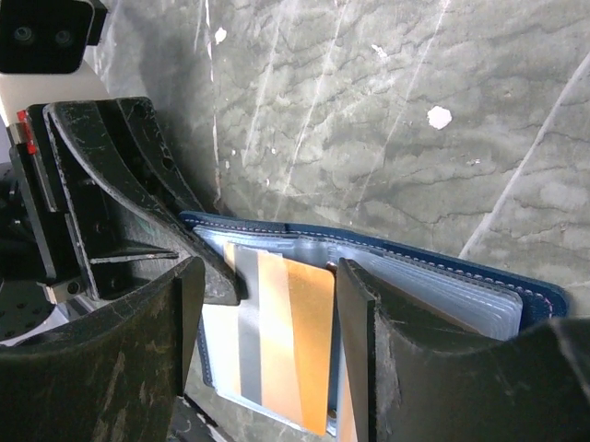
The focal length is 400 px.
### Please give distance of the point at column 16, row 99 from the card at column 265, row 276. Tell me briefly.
Best guess: 5.8in.

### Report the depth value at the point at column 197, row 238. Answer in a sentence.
It's 7.1in away.

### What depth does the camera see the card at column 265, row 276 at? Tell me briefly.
Roughly 6.7in from the viewpoint.

